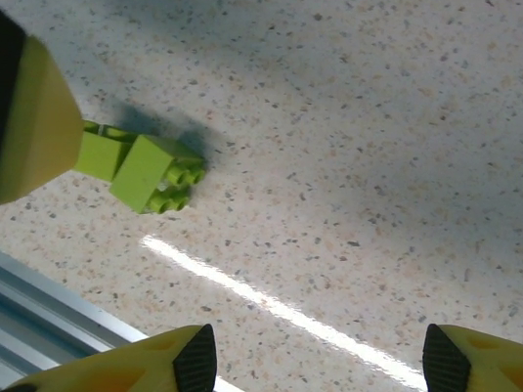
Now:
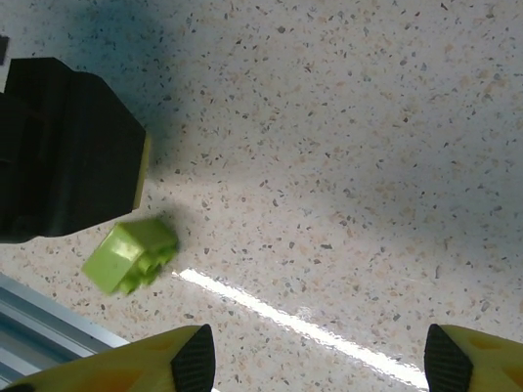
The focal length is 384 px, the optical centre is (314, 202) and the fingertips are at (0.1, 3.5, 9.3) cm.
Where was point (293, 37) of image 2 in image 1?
[330, 26]
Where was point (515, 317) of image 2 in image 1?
out of view
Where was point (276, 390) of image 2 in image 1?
[293, 387]
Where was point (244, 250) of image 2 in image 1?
[268, 244]
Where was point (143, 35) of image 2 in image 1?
[170, 15]
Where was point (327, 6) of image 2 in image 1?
out of view
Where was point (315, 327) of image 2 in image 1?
[337, 326]
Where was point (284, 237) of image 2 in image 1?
[310, 232]
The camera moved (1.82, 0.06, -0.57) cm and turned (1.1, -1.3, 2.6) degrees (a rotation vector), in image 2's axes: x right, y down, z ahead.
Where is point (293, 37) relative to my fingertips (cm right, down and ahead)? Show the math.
Match in image 1: (330, 26)
Lens distortion: small
Without the rotation = (330, 26) rotated by (-1.1, 1.3, -2.6) degrees = (331, 34)
Parallax in x = 331 - 293 = 38 px
Pixels from centre = 331 - 314 = 17 px
Depth = (focal length * move right - pixels from centre * move ahead) / parallax = (384 * 1.82 - 17 * (-0.57)) / 38 = (698.88 - (-9.69)) / 38 = 708.57 / 38 = 18.6 cm
Right of the camera = (x - centre x) * depth / focal length = (293 - 314) * 18.6 / 384 = -1.0 cm
Down from the camera = (y - centre y) * depth / focal length = (37 - 202) * 18.6 / 384 = -8.0 cm
Offset = (right, down, depth) - fingertips = (-1.0, -8.0, 18.6) - (0.1, 3.5, 9.3) = (-1.1, -11.5, 9.3) cm
If I closed now, would that point be between the fingertips? no
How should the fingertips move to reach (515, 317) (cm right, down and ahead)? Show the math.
Match in image 1: out of view, so can't triangulate
Depth ≈ 17.6 cm
Right of the camera = (x - centre x) * depth / focal length = (515 - 314) * 17.6 / 384 = 9.2 cm
Down from the camera = (y - centre y) * depth / focal length = (317 - 202) * 17.6 / 384 = 5.3 cm
Offset = (right, down, depth) - fingertips = (9.2, 5.3, 17.6) - (0.1, 3.5, 9.3) = (9.1, 1.8, 8.3) cm
If I closed now, would that point be between the fingertips? no
